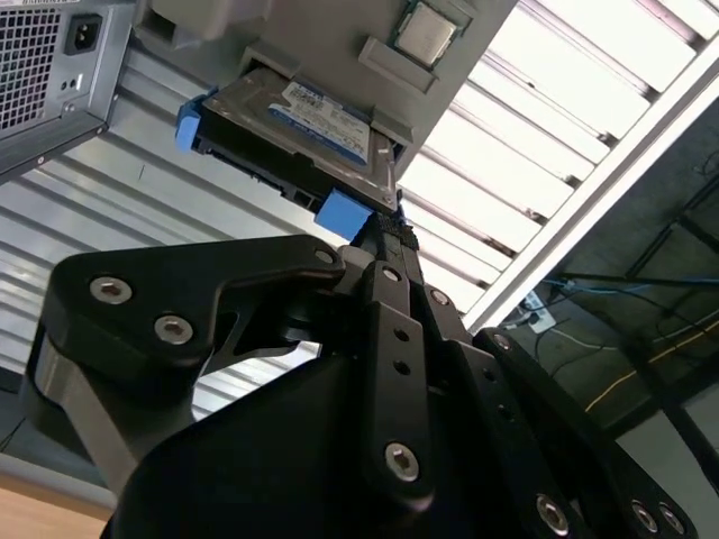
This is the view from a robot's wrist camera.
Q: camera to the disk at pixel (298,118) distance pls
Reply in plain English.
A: It's 9.5 inches away.
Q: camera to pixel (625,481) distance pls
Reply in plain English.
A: It's 3.3 inches away.
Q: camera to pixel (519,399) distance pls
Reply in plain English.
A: It's 4.1 inches away.
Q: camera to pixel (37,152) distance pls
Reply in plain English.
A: It's 11.0 inches away.
